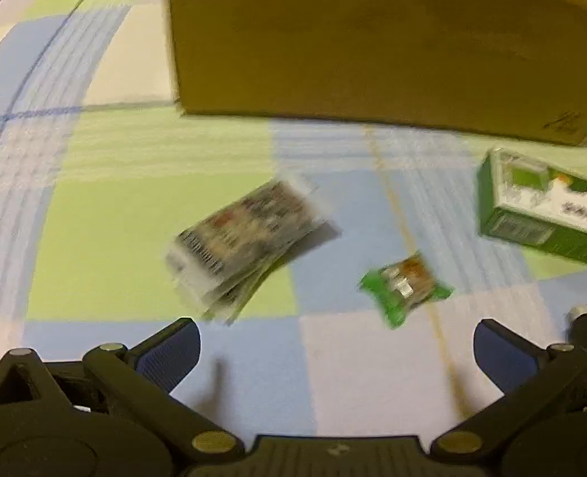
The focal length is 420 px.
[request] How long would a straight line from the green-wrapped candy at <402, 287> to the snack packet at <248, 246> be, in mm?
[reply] Roughly 80 millimetres in a straight line.
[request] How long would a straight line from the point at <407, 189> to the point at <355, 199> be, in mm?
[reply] Roughly 37 millimetres in a straight line.
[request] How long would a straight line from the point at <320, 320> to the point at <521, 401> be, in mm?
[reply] Roughly 144 millimetres in a straight line.
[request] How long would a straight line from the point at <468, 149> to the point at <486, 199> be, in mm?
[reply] Roughly 66 millimetres in a straight line.
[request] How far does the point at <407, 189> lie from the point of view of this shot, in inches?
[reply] About 10.4 inches from the camera.
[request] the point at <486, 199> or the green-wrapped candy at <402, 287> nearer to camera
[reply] That's the green-wrapped candy at <402, 287>.
